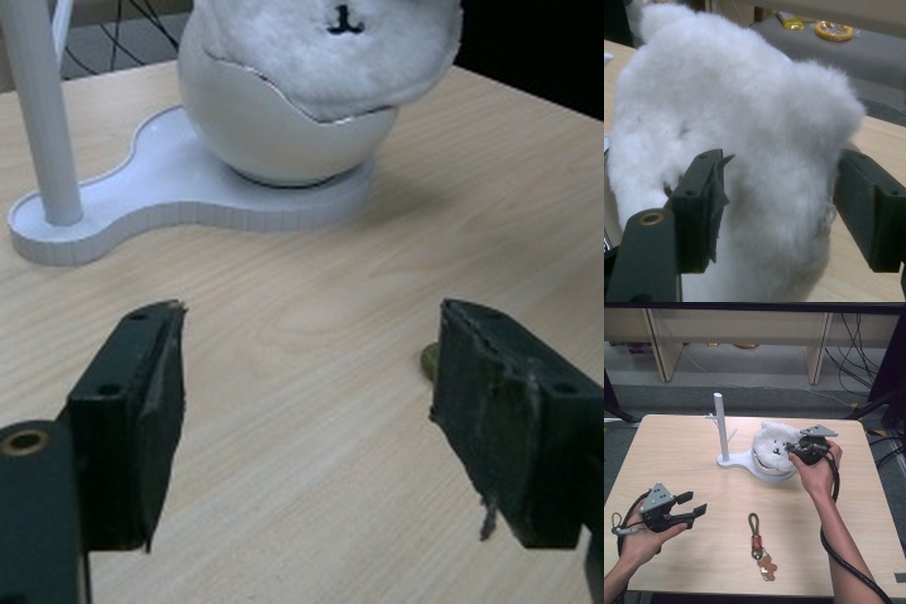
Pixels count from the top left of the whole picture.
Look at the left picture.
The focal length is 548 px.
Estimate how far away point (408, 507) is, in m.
0.203
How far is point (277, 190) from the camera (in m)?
0.337
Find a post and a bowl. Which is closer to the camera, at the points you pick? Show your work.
Post: pixel (36, 114), depth ≈ 25.3 cm
Bowl: pixel (275, 134), depth ≈ 29.0 cm
Compare the depths: 25.3 < 29.0
Closer: post
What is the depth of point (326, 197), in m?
0.336
